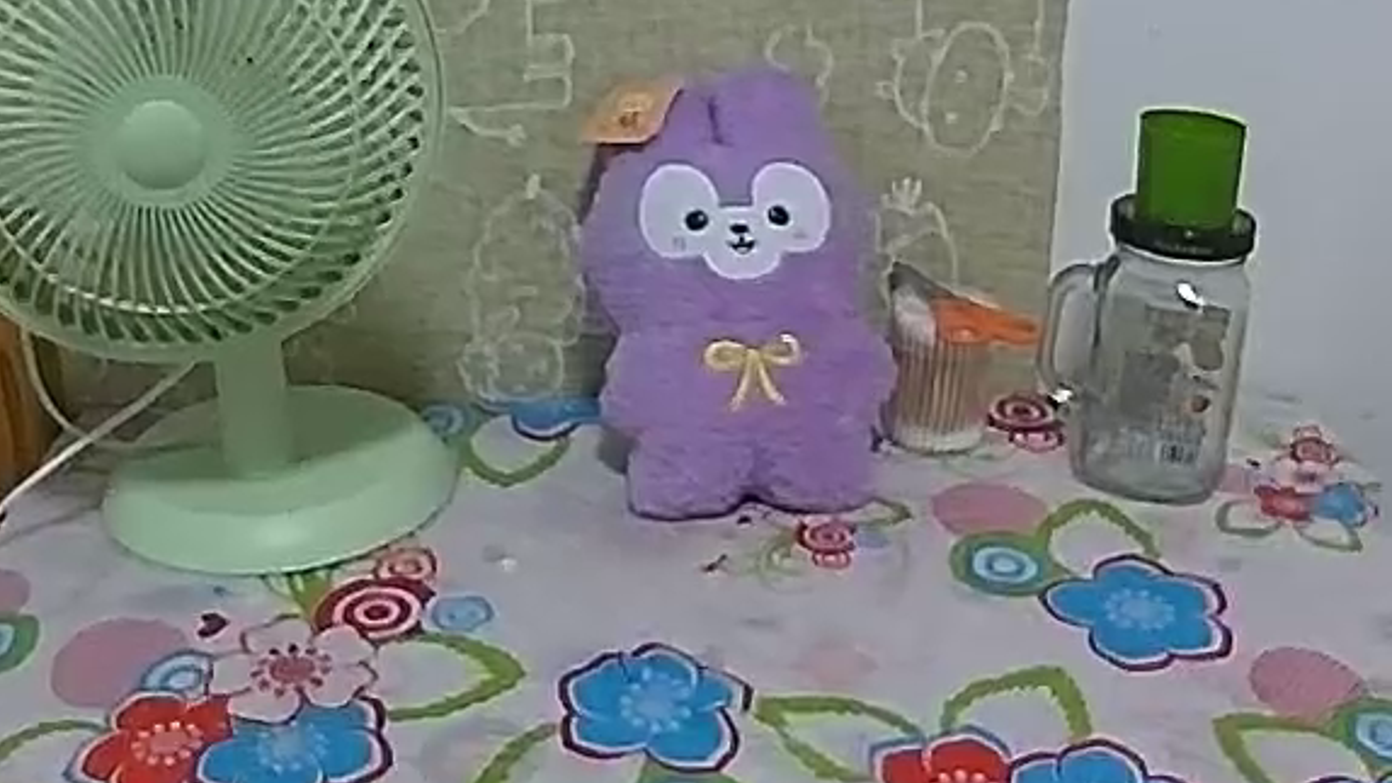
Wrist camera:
1. Which side should I shove the green desk fan from, right or left, so it slides out of the frame across the closer side edge?
(1) right
(2) left
1
2. Which is nearer the right edge of the frame, the green desk fan or the green lid?
(1) the green lid
(2) the green desk fan
1
3. Picture this frame reflected across its vertical center line. On which side of the green lid, right or left, does the purple plush toy land?
(1) right
(2) left
1
4. With y measured upward from the image's bottom edge, is the y of the purple plush toy less than the y of the green lid?
(1) no
(2) yes
2
